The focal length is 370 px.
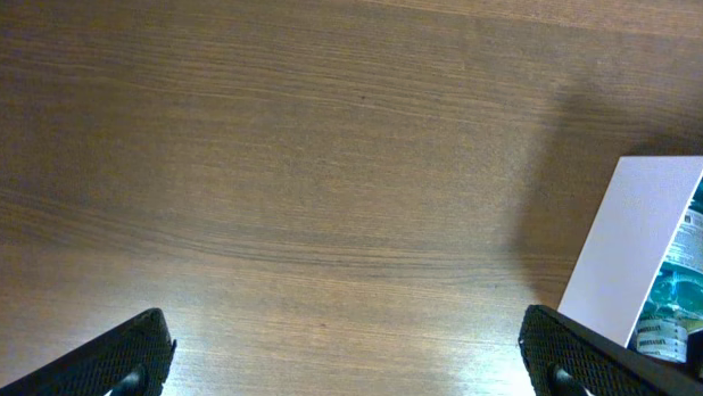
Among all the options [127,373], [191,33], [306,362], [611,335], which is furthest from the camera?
[306,362]

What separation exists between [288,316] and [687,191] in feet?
1.228

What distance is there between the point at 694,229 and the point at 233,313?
0.450 meters

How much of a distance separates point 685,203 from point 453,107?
20.5cm

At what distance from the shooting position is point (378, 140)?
37.5cm

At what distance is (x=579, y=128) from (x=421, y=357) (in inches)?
11.46

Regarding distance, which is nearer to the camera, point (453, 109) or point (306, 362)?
point (453, 109)

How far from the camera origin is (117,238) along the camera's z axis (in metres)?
0.386

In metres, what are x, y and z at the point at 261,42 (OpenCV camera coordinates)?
(-0.090, -0.155, 0.366)

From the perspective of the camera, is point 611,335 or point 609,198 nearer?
point 611,335

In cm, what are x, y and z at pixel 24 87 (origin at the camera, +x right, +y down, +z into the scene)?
(-33.2, -11.3, 37.1)

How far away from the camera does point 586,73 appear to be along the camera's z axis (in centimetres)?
36.8

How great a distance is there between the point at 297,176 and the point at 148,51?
0.195 meters

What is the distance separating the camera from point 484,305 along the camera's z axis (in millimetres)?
392

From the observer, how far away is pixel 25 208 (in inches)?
15.10

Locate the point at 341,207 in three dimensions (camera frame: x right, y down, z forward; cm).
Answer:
(-1.0, 1.0, 38.2)

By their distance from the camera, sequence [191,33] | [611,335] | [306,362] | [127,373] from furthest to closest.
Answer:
[306,362] → [191,33] → [611,335] → [127,373]

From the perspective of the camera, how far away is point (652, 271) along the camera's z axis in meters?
0.296

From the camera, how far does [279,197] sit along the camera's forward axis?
1.250 feet

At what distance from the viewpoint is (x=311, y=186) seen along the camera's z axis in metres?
0.380

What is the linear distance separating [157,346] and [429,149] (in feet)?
1.064

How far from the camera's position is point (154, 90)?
0.371 metres
